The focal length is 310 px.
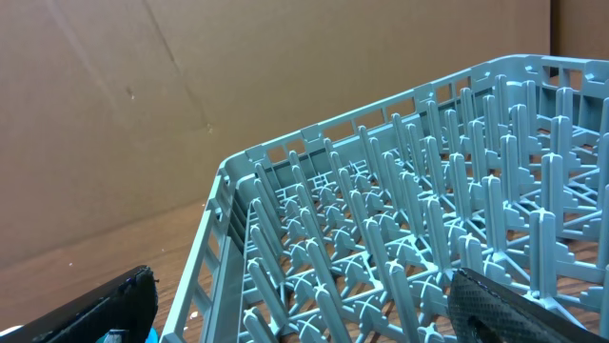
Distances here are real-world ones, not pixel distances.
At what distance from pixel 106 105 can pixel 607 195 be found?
2.300 ft

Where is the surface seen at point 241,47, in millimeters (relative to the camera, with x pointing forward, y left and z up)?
(540, 106, 216)

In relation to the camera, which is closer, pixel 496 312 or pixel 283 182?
pixel 496 312

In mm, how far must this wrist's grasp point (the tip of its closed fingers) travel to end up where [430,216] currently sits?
199

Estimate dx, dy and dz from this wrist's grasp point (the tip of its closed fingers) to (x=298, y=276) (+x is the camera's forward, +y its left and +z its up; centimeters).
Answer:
(23.4, 0.3, -7.9)

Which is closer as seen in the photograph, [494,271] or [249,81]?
[494,271]

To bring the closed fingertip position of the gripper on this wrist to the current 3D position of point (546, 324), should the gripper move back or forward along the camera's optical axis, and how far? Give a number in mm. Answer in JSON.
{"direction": "back", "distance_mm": 34}

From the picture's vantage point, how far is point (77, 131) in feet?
1.912

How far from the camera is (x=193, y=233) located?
1.776 ft

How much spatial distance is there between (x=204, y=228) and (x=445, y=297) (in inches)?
9.35

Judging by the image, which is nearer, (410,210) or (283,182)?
(410,210)

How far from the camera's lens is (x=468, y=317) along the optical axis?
85mm

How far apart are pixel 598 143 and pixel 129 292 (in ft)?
1.671

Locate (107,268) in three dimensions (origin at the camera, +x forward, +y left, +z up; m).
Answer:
(0.536, 0.341, -0.171)

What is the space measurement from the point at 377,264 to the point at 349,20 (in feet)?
1.412

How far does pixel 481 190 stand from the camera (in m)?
0.336

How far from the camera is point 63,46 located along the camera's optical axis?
1.705 ft

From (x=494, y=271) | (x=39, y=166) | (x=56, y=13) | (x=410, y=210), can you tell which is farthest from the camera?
(x=39, y=166)

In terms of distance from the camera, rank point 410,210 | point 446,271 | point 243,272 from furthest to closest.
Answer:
point 243,272 → point 410,210 → point 446,271

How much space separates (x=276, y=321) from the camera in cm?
28.3

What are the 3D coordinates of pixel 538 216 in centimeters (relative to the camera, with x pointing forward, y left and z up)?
(20.3, -15.7, -3.1)

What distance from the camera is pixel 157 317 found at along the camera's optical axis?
1.253 ft

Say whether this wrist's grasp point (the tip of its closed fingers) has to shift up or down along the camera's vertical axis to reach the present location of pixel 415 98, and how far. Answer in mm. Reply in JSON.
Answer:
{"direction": "up", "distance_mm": 145}

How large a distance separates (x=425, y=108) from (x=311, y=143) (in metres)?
0.184

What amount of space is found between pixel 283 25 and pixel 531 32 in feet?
1.491

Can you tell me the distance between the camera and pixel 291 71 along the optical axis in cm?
56.3

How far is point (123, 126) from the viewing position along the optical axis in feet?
1.915
